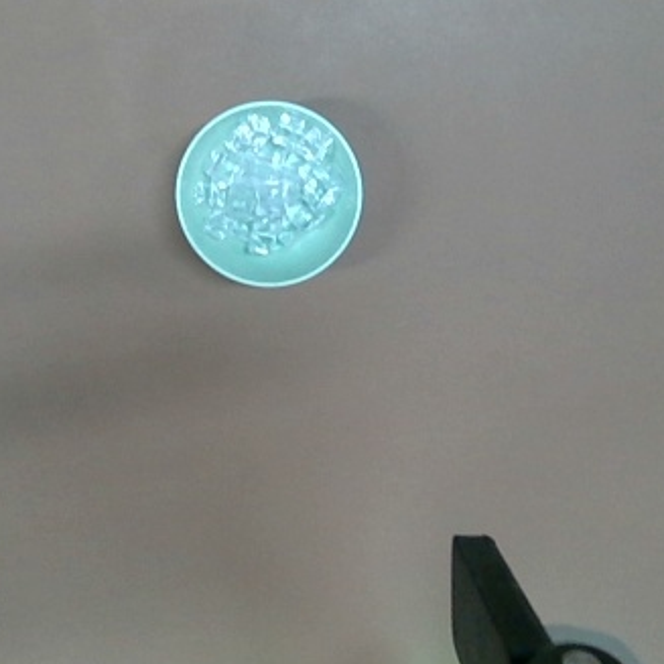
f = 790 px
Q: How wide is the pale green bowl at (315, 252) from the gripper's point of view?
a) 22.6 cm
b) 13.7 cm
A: b) 13.7 cm
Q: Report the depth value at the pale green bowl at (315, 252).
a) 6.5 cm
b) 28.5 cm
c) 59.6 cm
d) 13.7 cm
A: c) 59.6 cm
